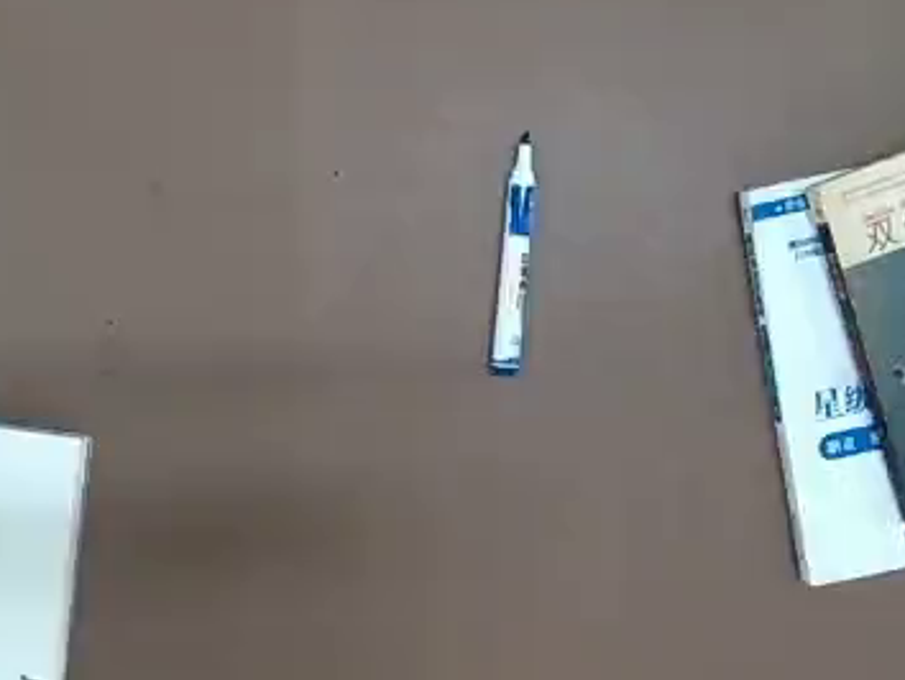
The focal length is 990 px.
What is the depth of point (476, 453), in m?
0.58
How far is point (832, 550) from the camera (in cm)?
59.0
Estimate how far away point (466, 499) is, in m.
0.59
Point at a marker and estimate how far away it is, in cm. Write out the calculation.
Pixel: (522, 182)
Edge pixels: (504, 375), (525, 133)
Size in pixels = √((525 − 504)² + (375 − 133)²) = 243 px
Actual size ≈ 13.7 cm
Depth = focal length × actual size / size in pixels = 990 × 13.7 / 243 = 55.8 cm
